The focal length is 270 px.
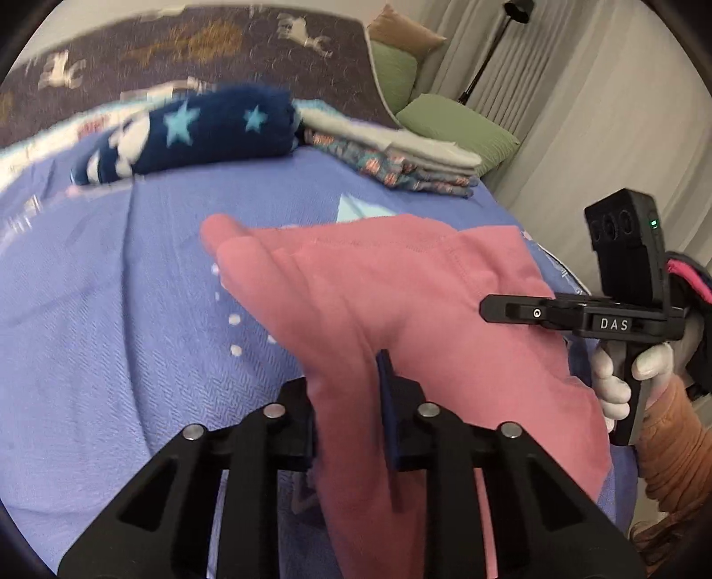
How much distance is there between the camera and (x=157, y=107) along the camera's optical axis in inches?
8.96

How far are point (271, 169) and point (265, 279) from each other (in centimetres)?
21.5

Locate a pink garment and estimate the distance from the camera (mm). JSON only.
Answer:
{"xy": [401, 290], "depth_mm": 158}

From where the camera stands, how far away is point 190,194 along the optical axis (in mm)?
203

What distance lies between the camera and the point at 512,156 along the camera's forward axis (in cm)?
101.6

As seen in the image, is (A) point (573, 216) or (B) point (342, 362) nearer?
(B) point (342, 362)

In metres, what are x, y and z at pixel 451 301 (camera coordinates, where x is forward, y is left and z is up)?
(0.163, -0.061, -0.008)

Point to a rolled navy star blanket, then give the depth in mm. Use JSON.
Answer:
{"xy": [200, 129], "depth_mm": 233}

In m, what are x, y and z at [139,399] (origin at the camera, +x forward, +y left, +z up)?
(0.090, 0.099, -0.051)

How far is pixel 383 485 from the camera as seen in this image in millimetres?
85

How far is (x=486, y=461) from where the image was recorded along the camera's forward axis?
0.062 metres

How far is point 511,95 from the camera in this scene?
86.1 centimetres

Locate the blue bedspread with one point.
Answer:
[111,312]

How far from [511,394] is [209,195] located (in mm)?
271

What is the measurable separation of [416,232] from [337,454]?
0.169 metres

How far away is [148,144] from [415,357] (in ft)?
1.191

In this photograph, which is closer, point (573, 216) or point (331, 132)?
point (331, 132)

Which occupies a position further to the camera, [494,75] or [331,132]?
[494,75]

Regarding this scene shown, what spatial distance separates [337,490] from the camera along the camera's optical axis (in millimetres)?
78

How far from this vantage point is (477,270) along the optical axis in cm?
17.7
